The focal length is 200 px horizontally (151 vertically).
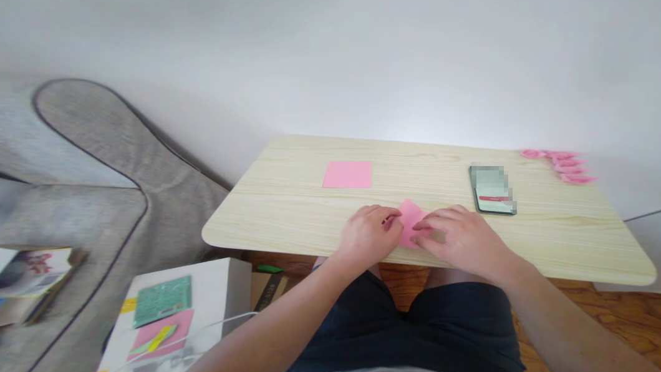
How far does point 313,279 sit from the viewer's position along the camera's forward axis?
10.66 inches

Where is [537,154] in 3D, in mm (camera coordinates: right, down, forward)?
(512, -111, 389)

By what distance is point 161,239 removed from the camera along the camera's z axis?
2.400 feet

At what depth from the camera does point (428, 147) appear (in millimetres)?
479

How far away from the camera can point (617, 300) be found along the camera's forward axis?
569 millimetres

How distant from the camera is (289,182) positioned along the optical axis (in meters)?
0.466

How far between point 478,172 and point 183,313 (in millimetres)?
867

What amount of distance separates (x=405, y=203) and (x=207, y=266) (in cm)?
63.8

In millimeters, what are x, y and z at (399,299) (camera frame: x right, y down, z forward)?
(288, 643, 747)

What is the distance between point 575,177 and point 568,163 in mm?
69

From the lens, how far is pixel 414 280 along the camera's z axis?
83.0cm

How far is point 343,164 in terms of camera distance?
0.474 meters

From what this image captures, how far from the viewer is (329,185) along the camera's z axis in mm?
442

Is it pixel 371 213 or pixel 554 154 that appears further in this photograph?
pixel 554 154

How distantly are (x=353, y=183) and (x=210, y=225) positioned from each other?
11.30 inches

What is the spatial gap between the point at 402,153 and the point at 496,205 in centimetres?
26.3

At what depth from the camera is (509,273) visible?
165 millimetres

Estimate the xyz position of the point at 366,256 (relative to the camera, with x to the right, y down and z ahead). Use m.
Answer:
(0.050, 0.129, 0.261)

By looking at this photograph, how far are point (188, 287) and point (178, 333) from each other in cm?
13.1
